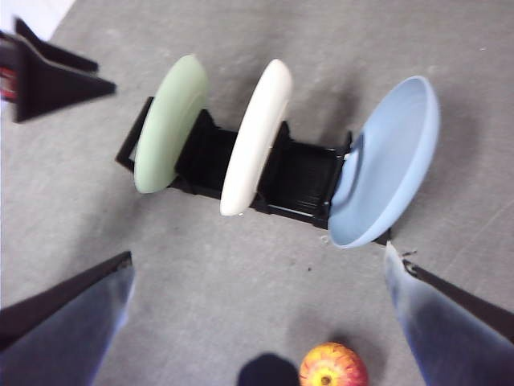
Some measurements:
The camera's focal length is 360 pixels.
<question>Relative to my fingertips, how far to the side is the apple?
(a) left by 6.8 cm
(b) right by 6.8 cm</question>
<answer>b</answer>
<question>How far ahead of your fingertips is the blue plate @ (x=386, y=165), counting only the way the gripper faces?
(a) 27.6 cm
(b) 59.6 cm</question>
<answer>a</answer>
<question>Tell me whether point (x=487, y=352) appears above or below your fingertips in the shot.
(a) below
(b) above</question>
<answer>a</answer>
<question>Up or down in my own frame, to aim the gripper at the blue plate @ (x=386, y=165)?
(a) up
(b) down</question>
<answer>b</answer>
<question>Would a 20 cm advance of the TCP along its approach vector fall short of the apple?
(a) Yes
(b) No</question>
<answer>b</answer>
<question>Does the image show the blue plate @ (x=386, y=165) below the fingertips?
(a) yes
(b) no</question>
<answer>b</answer>
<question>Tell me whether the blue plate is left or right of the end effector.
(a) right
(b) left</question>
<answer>a</answer>
